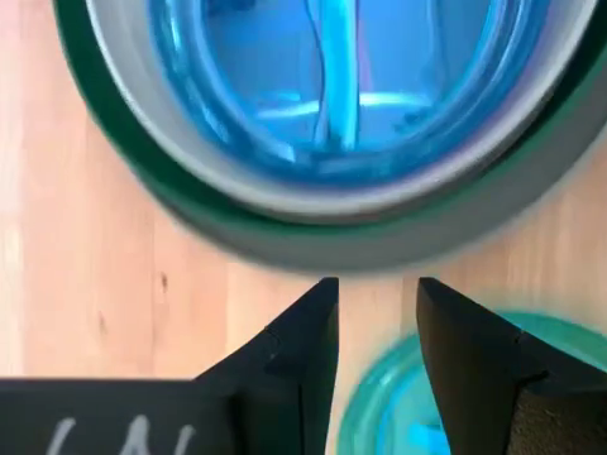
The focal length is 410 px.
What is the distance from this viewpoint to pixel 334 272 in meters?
0.192

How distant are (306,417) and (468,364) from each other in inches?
1.26

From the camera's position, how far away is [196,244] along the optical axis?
0.767 ft

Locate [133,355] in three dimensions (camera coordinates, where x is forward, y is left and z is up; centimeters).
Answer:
(25.2, 10.0, -7.6)

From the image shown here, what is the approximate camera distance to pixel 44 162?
0.874 feet

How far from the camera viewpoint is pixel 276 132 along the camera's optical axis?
0.580 feet

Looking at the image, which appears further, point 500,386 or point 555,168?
point 555,168

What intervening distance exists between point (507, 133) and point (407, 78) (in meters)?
0.049

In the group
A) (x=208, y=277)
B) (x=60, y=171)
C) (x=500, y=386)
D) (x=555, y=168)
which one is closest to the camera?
(x=500, y=386)

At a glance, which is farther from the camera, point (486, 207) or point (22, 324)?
point (22, 324)

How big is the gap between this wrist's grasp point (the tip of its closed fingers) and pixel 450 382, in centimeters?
2.9

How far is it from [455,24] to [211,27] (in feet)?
0.337

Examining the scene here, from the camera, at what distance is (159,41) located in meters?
0.178

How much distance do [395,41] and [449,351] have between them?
0.439 ft

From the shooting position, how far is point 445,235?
0.173m

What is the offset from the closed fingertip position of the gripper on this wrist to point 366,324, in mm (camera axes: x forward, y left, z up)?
(95, -11, -28)

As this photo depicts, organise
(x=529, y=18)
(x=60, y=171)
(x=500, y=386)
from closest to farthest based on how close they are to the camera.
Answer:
1. (x=500, y=386)
2. (x=529, y=18)
3. (x=60, y=171)

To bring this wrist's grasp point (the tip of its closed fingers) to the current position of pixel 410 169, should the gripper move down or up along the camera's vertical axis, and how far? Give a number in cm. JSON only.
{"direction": "up", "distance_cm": 4.2}

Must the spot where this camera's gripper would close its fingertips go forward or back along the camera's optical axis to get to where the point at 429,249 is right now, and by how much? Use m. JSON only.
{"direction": "forward", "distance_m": 0.070}

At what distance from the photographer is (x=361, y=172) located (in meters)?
0.165

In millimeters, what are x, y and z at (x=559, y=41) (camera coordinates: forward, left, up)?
(130, -86, 63)

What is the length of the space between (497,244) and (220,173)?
0.417 ft

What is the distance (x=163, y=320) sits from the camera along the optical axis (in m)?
0.243

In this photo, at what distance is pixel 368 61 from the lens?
17.0 cm

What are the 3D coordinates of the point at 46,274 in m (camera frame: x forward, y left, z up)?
(0.270, 0.160, -0.030)
